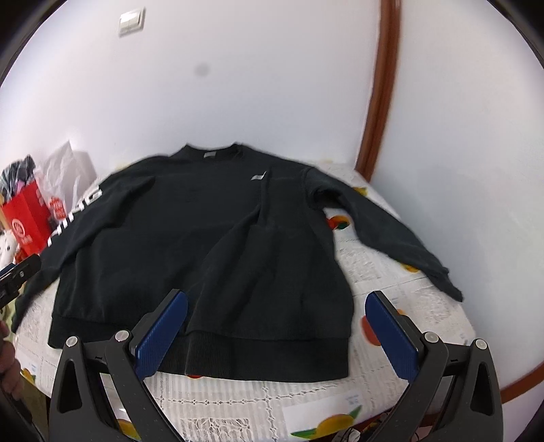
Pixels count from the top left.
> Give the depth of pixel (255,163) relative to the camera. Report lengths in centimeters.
around 60.4 centimeters
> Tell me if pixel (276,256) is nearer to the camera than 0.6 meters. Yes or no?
yes
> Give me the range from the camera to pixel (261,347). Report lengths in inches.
around 8.7 inches
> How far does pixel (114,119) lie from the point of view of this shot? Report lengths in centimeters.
around 47.2 centimeters
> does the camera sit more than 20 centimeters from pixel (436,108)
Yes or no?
yes
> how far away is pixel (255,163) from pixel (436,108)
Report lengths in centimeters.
around 55.7 centimeters
